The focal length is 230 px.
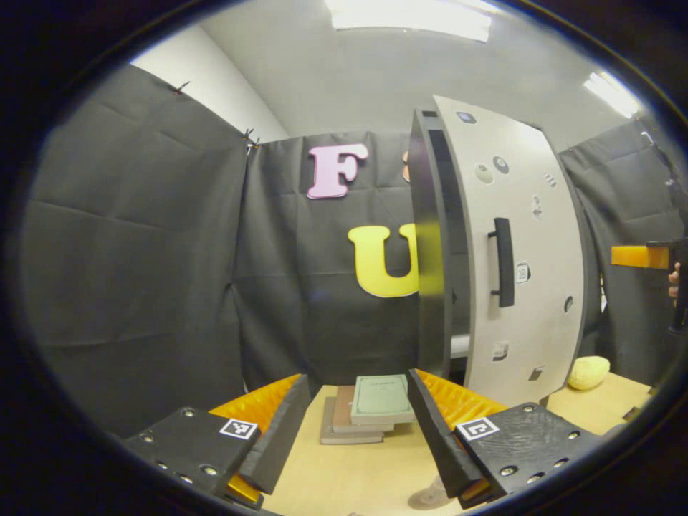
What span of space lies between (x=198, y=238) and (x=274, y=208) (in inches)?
15.14

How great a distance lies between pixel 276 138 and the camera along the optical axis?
221.6 cm

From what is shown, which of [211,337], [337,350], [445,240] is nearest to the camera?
[445,240]

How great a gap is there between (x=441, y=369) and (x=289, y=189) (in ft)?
3.286

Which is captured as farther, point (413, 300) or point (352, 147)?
point (352, 147)

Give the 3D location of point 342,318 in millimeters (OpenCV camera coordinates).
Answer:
(-9, 276, 891)

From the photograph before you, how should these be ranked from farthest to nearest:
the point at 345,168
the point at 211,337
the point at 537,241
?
the point at 345,168 > the point at 211,337 > the point at 537,241

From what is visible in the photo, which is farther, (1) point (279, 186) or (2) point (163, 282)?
(1) point (279, 186)

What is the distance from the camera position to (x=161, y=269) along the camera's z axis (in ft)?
1.899

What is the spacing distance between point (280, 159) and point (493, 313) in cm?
117.7

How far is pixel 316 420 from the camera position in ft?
1.914

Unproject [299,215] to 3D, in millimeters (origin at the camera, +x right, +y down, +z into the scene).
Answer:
(-200, -215, 991)

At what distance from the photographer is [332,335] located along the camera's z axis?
0.888 metres

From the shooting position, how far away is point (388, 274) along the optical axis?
0.901 metres

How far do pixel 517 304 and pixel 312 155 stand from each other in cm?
111.9

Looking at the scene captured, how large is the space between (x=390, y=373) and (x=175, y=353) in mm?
837

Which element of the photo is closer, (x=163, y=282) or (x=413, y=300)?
(x=163, y=282)

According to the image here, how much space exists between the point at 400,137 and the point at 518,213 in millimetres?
1005

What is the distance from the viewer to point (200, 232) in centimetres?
76.4

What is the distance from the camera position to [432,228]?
0.492 m

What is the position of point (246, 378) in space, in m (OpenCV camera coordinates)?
(-0.470, 0.634, 0.872)

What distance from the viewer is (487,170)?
0.961 ft

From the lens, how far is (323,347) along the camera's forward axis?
88.6cm
